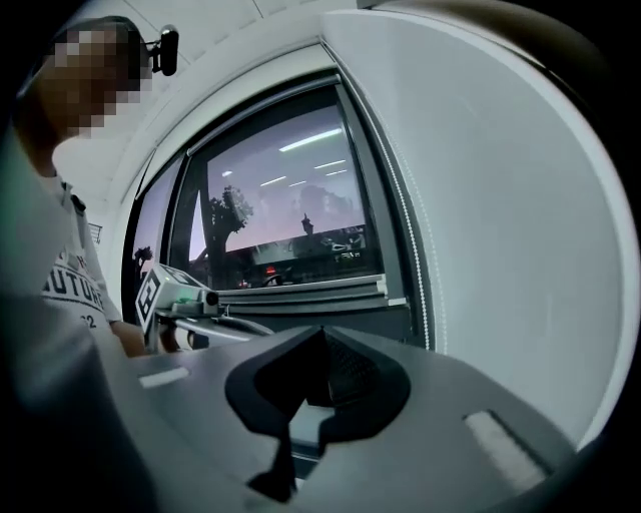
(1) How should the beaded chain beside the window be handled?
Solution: Pull it gently and steadily, without jerking it, so that it does not snap or tangle.
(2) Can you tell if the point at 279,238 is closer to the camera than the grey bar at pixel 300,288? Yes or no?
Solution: No.
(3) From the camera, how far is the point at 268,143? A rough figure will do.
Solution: Approx. 46 cm.
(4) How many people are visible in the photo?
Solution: One person
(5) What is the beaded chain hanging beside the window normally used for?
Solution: Raising and lowering a window blind
